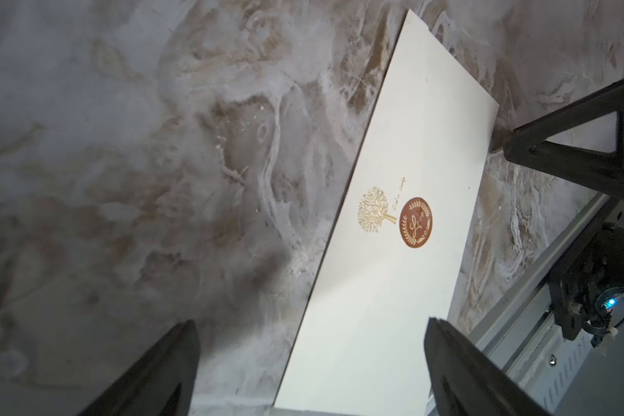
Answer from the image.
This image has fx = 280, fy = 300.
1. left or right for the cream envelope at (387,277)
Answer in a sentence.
To grasp the cream envelope at (387,277), the jaws have to slide right.
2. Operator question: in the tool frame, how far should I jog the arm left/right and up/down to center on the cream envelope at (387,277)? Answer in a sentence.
To center the cream envelope at (387,277) on the tool axis, the gripper moves 4.5cm to the right and 3.6cm down.
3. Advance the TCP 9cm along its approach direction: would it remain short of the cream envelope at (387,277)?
Nope.
